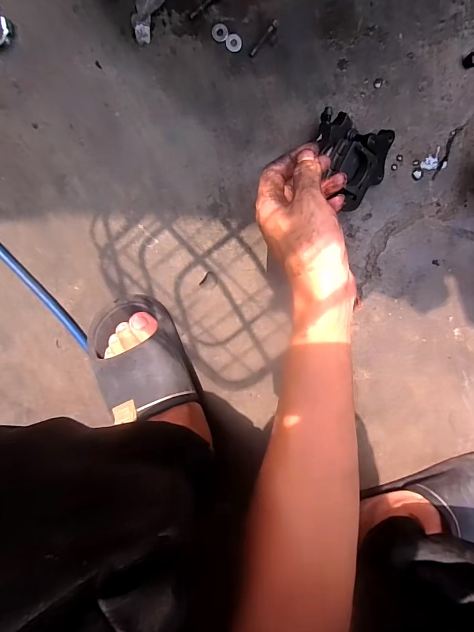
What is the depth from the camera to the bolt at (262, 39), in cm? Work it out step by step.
Opposite edges: (277, 21), (251, 57)
Physical span across the line of sight ≈ 5.2 cm
Span in pixels = sqrt((277 - 251)^2 + (57 - 21)^2) = 44 px
Focal length ≈ 350 px
Distance = focal length * physical span / span in pixels = 350 * 5.2 / 44 = 41.4 cm
